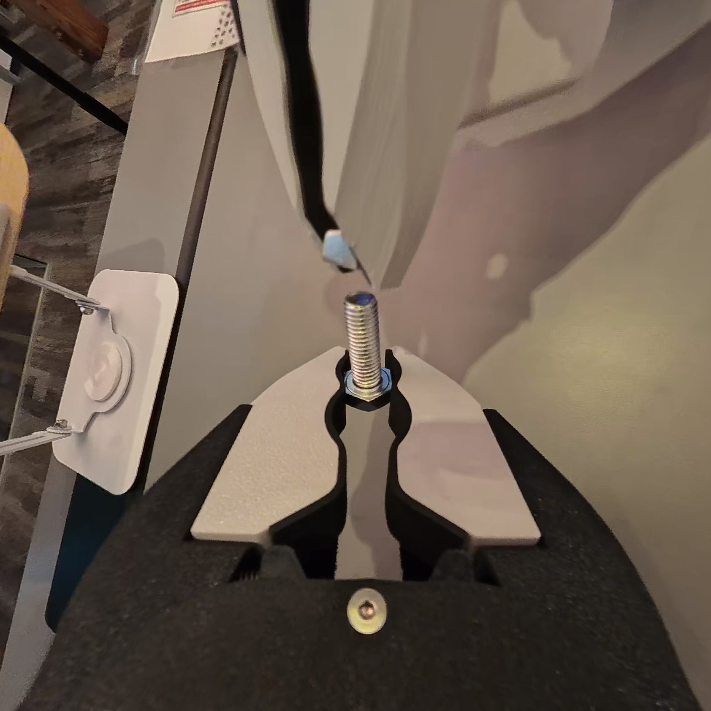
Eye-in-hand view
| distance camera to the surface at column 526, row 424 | 0.19 m |
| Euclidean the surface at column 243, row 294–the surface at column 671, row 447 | 0.31 m |
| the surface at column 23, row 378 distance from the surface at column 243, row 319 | 2.66 m |
